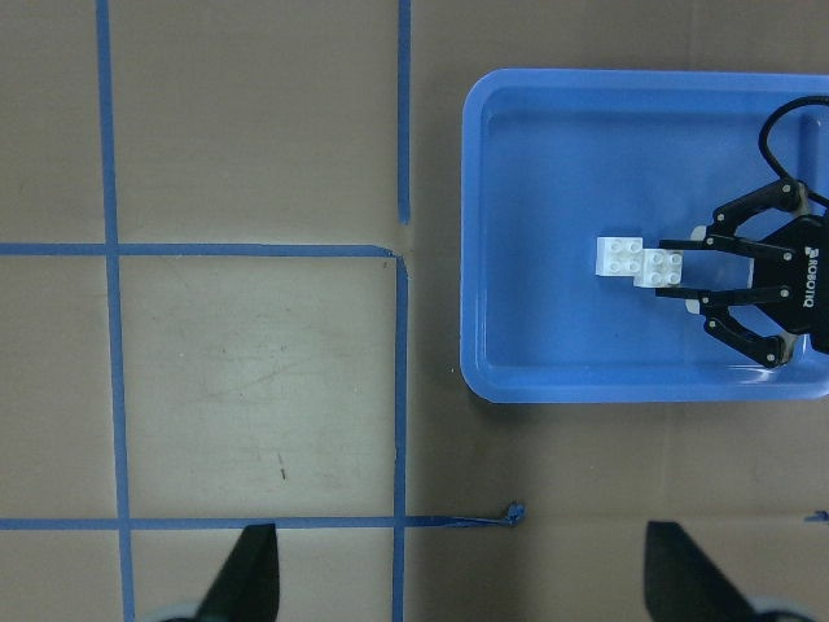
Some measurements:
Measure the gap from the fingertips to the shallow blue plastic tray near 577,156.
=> approx 16.1in
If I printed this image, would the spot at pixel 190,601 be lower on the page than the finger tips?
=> yes
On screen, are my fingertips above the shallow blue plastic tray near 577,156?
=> no
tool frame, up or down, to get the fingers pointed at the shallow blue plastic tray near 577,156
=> up
